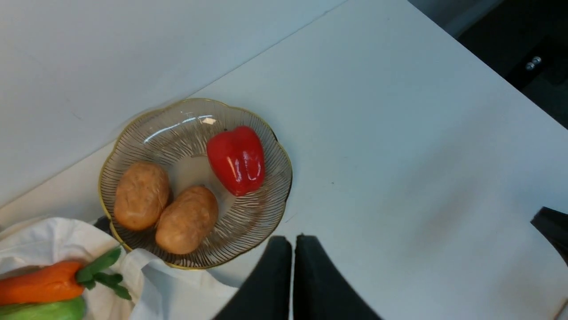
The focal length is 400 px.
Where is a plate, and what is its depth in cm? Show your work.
Location: (166, 136)
Opposite edges: (108, 157), (284, 210)
Size in the image = √((284 - 108)² + (210 - 157)²) = 184 px
Physical size ≈ 24.1 cm
Depth = focal length · physical size / size in the image = 400 · 24.1 / 184 = 52.4 cm
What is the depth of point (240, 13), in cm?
56.2
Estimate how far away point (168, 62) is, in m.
0.53
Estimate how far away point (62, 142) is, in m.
0.51
